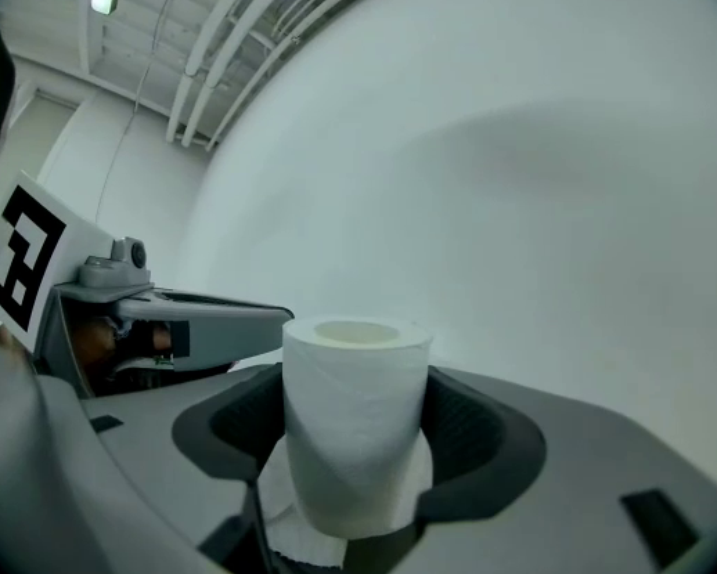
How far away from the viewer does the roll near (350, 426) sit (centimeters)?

8.4 cm

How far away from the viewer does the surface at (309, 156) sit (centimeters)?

28.3 cm

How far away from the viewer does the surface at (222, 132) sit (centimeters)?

131.2 cm

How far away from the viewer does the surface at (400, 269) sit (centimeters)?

16.2 cm

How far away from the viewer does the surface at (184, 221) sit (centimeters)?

150.0 cm

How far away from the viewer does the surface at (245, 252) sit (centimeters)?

37.3 cm

